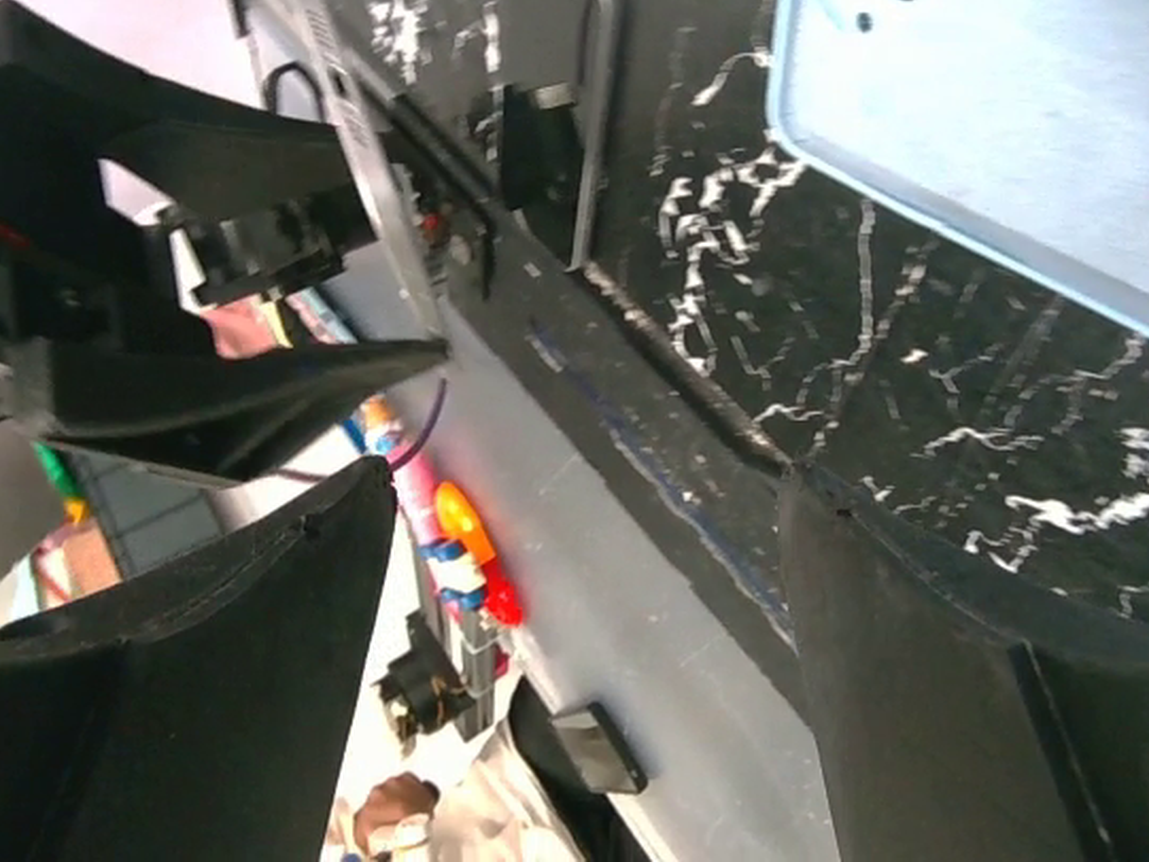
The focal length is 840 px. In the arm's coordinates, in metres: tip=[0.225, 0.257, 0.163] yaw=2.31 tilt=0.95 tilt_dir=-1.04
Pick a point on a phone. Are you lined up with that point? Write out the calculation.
Phone: at (1050, 98)
Spot straight below the gripper: (1043, 224)
Gap right in the picture ≈ -0.009 m
Gap up in the picture ≈ 0.031 m
Picture right, in the arm's axes = (cos(yaw), sin(yaw)) = (cos(2.31), sin(2.31)) = (-0.674, 0.739)
Picture up, in the arm's axes = (-sin(yaw), cos(yaw)) = (-0.739, -0.674)
Move = gap right × picture right + gap up × picture up = -0.009 × (-0.674, 0.739) + 0.031 × (-0.739, -0.674) = (-0.017, -0.028) m
Goal = tip + move = (0.225, 0.257) + (-0.017, -0.028) = (0.208, 0.229) m
Distance to move = √((-0.017)² + (-0.028)²) = 0.033 m
Lined up (within 0.02 m)? 0.033 ≥ 0.02, so no
